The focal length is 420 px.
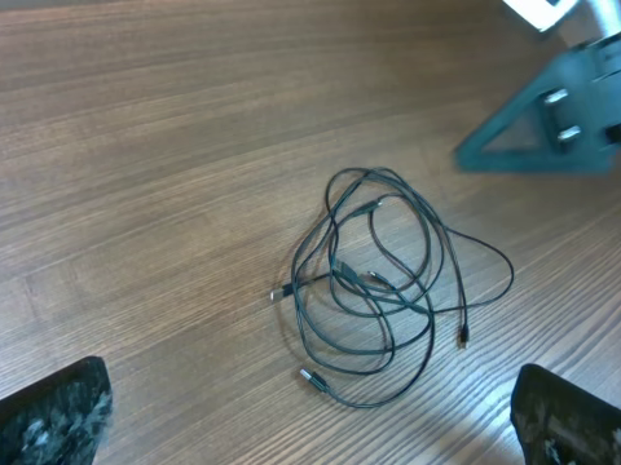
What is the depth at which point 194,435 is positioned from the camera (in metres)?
0.37

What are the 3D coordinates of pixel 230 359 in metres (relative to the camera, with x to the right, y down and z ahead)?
(-0.076, 0.122, 0.401)

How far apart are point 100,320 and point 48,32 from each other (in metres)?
0.32

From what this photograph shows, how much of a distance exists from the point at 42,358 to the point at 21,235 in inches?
4.38

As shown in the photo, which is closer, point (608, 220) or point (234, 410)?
point (234, 410)

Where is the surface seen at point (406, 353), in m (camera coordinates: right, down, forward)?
(0.108, 0.135, 0.467)

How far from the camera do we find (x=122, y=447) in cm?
34.9

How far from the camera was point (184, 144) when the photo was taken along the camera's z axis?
1.509ft

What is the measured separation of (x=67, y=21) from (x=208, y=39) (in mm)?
153

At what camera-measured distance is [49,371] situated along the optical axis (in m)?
0.35

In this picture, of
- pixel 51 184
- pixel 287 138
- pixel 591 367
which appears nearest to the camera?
pixel 51 184

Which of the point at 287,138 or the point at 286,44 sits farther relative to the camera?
the point at 286,44

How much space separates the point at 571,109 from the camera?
220 mm

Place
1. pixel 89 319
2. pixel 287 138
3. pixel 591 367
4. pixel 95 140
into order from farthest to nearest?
1. pixel 591 367
2. pixel 287 138
3. pixel 95 140
4. pixel 89 319

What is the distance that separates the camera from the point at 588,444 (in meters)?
0.07

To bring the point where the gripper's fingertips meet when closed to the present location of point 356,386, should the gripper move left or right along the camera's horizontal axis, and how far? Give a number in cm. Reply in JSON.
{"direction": "right", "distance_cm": 4.7}

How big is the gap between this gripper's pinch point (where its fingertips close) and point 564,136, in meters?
0.21

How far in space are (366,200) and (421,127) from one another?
15.9 centimetres

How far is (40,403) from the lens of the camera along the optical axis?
0.237 feet

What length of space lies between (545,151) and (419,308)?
290mm

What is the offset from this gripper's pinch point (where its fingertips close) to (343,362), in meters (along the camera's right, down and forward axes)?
(0.034, 0.102, 0.343)

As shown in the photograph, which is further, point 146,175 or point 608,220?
point 608,220

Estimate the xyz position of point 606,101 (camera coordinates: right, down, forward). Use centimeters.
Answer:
(15.1, -6.7, 21.0)

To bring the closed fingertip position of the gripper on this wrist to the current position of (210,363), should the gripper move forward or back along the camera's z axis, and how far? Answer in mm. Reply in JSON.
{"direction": "forward", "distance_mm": 299}

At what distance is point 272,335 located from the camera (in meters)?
0.42

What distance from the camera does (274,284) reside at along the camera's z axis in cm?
44.2

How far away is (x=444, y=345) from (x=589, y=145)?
1.055 ft
